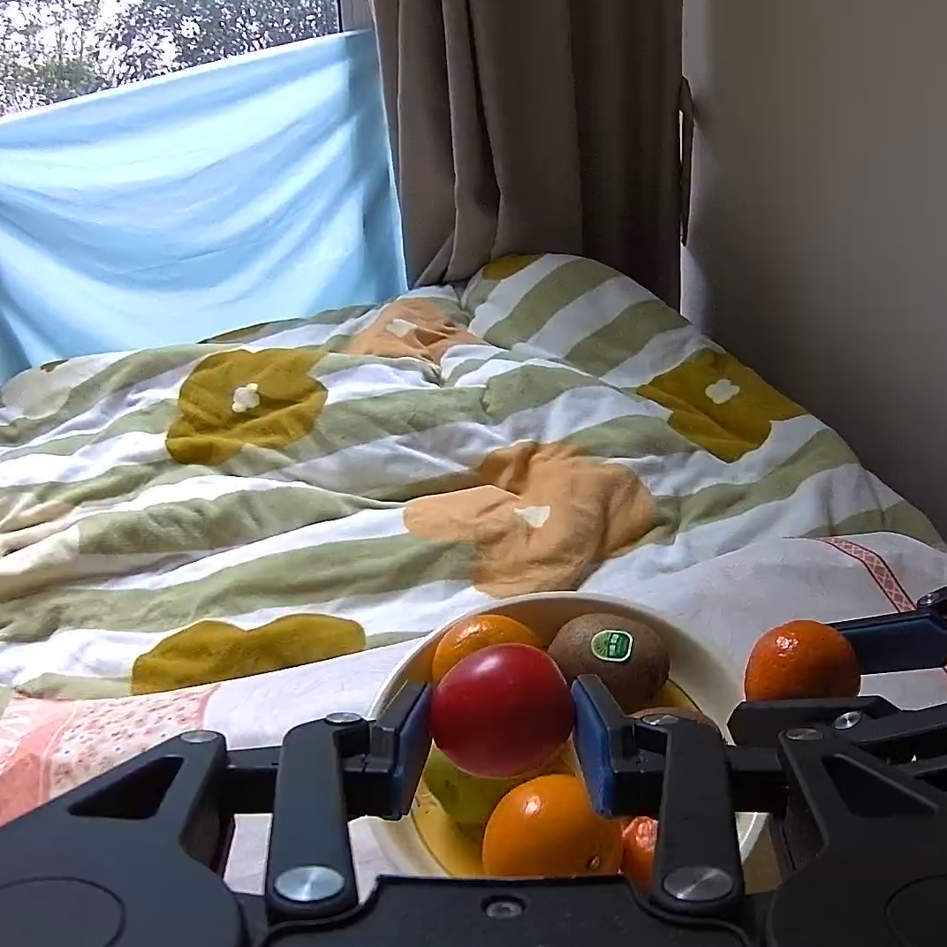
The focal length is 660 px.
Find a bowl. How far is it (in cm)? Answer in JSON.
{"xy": [408, 843], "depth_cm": 27.8}
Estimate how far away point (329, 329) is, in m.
1.155
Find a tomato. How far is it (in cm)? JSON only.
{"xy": [502, 711], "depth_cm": 13.7}
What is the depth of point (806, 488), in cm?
71.3
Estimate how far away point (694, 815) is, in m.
0.076
